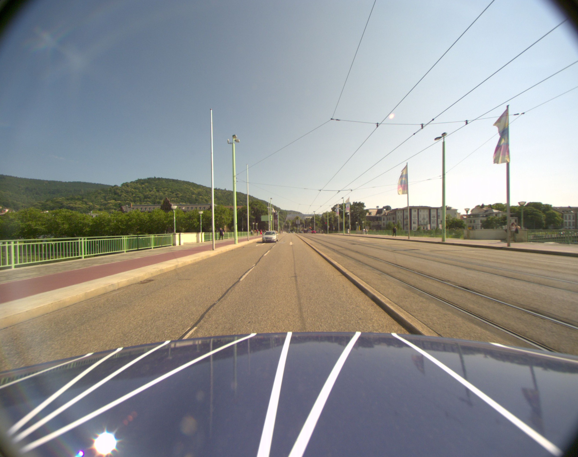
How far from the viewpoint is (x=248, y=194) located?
26266mm

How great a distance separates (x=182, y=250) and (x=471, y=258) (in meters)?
18.3

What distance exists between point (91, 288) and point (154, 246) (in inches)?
420

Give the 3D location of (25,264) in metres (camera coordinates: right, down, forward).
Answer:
(-10.15, 1.31, 7.80)

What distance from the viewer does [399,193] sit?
2632cm

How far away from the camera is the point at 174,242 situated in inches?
696

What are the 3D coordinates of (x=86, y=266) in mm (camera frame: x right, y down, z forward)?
(-8850, 1527, 8816)

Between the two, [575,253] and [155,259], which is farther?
[575,253]

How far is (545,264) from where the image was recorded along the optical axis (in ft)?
29.6

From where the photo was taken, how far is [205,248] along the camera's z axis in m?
16.0

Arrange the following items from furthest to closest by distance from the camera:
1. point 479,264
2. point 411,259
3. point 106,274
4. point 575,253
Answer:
1. point 575,253
2. point 411,259
3. point 479,264
4. point 106,274

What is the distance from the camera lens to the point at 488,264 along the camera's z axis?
8366mm

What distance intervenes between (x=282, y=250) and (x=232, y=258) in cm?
431

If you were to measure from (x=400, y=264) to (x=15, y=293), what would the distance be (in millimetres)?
12150

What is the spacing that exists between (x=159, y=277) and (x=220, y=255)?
6.36 meters

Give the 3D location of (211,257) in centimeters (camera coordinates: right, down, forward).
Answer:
(-476, 161, 1237)

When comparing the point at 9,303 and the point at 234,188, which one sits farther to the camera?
the point at 234,188

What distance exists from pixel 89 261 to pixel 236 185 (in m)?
12.6

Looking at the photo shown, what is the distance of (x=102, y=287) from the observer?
563cm

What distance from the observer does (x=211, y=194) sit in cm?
1419

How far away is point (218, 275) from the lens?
779 centimetres

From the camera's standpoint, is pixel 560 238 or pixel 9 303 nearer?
pixel 9 303

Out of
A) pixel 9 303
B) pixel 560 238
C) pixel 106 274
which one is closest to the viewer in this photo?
pixel 9 303
